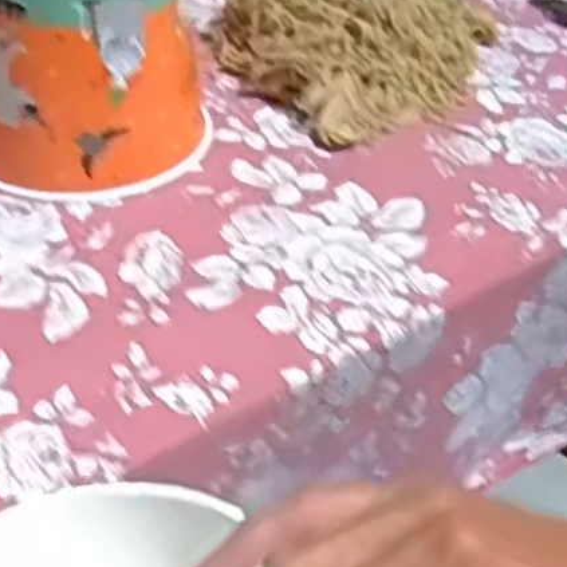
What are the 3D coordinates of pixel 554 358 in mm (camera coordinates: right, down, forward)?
(190, 53, 636)

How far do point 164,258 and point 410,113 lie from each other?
0.734ft

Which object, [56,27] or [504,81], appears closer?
[56,27]

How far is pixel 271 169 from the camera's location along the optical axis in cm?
60.5

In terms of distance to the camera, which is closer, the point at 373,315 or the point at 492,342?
the point at 373,315

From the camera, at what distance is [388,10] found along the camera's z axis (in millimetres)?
648

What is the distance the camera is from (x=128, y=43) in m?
0.53

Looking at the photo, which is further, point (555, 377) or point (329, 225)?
point (555, 377)

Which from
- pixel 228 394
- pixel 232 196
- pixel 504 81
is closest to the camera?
pixel 228 394

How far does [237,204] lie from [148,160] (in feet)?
0.20

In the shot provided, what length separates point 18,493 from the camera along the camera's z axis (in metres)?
0.41

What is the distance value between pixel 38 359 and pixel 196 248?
11.5 centimetres

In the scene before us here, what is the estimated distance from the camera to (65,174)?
1.840ft

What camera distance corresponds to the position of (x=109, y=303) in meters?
0.50

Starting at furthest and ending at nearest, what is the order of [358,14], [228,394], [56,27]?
[358,14], [56,27], [228,394]

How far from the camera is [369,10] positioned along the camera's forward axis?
2.121 ft

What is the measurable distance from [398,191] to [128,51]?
19.1cm

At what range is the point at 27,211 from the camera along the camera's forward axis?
0.56 meters

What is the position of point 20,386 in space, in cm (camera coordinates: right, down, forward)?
(-12.5, 4.9, 45.6)

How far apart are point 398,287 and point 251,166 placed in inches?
5.77

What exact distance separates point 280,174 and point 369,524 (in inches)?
13.96

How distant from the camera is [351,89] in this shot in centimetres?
63.9

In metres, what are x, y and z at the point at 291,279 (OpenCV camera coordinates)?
(0.005, -0.002, 0.521)
